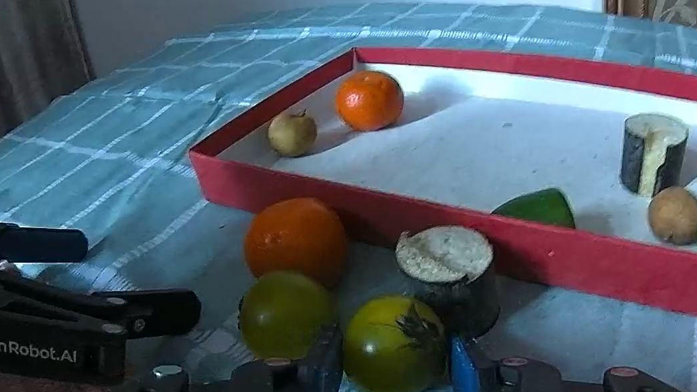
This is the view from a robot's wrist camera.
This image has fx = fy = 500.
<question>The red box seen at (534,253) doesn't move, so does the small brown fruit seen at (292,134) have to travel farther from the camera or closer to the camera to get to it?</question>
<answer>Closer.</answer>
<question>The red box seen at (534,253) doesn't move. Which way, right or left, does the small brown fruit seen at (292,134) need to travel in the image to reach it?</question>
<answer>Right.</answer>
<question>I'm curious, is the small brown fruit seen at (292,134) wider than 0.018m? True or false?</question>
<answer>True.</answer>
